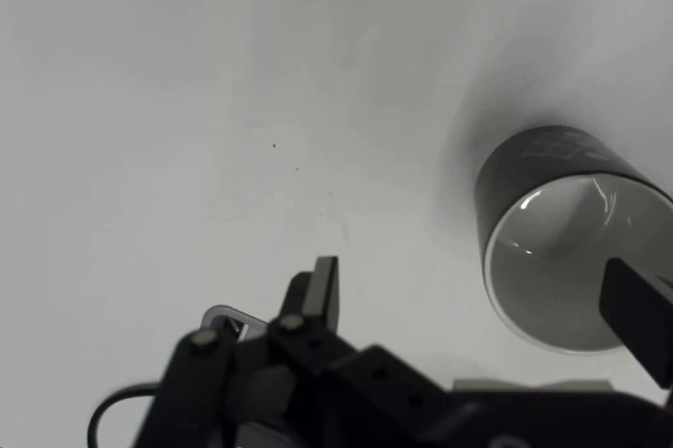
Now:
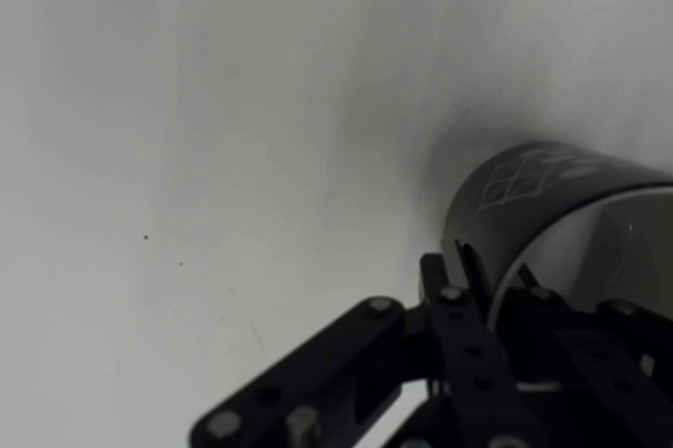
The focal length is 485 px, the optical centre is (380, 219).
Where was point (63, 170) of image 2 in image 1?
[219, 85]
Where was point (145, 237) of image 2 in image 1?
[273, 144]
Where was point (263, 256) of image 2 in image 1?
[358, 170]
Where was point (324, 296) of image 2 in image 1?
[399, 207]
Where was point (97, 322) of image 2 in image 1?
[227, 202]
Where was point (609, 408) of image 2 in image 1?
on the gripper
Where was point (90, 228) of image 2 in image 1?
[233, 131]
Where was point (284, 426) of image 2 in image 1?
on the gripper
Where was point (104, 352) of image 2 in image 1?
[229, 225]
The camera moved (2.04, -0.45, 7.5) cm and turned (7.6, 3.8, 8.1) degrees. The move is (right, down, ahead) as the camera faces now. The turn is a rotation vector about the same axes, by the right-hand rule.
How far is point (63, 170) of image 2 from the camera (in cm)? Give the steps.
Match in image 1: (219, 85)
Lens distortion: small
With the camera's turn undone = (219, 85) rotated by (-7.6, -3.8, -8.1) degrees = (174, 176)
Disparity in x = 174 - 63 = 111 px
Pixels from centre = 174 - 380 = -206 px
Depth = (focal length * move right - pixels from centre * move ahead) / disparity = (485 * 2.04 - (-206) * 7.5) / 111 = (989.4 - (-1545)) / 111 = 2534.4 / 111 = 22.8 cm
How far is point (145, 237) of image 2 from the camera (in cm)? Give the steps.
Match in image 1: (273, 144)
Lens distortion: small
With the camera's turn undone = (273, 144) rotated by (-7.6, -3.8, -8.1) degrees = (235, 226)
Disparity in x = 235 - 145 = 90 px
Pixels from centre = 235 - 380 = -145 px
Depth = (focal length * move right - pixels from centre * move ahead) / disparity = (485 * 2.04 - (-145) * 7.5) / 90 = (989.4 - (-1087.5)) / 90 = 2076.9 / 90 = 23.1 cm
